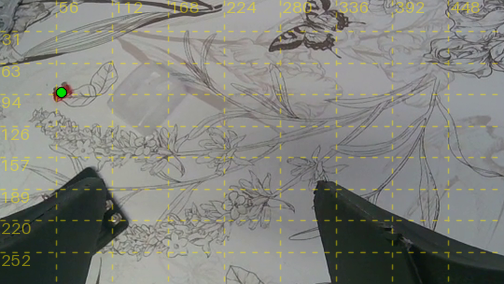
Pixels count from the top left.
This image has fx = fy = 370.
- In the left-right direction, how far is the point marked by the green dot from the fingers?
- left by 15.3 cm
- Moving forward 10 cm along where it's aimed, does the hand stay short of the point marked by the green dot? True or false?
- true
